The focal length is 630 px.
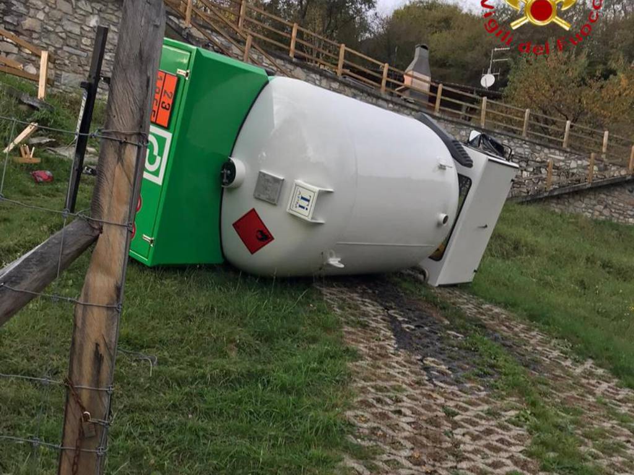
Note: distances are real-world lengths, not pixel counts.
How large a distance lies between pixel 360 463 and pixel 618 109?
25936 millimetres

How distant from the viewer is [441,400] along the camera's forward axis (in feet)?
15.5

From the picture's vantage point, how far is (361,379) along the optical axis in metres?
4.67

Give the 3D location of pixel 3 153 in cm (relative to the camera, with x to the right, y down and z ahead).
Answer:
(-399, -107, 798)

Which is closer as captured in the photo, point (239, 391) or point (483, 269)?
point (239, 391)

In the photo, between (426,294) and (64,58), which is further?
(64,58)

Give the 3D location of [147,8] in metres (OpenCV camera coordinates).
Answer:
(-0.63, -0.85, 2.32)

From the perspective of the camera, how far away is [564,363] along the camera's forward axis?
6.73m

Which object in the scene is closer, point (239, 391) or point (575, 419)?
point (239, 391)

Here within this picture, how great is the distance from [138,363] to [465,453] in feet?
7.14

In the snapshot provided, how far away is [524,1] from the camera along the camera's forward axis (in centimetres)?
1264

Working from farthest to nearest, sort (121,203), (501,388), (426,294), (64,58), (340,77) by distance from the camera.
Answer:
(340,77) → (64,58) → (426,294) → (501,388) → (121,203)

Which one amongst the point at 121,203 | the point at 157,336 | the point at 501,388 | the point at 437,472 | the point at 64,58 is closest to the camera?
the point at 121,203

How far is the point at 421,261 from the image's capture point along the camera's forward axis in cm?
777

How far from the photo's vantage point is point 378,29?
1356 inches

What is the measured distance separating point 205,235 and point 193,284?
1.55 ft

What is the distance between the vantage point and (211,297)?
5.26m

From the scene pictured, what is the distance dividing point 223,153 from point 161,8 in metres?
3.15

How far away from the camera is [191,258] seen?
5586mm

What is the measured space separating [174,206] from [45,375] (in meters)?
1.96

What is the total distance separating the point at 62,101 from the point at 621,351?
9.48 meters

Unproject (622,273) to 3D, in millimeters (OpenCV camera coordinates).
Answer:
(6721, 783, 13781)

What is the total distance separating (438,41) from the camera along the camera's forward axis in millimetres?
37719
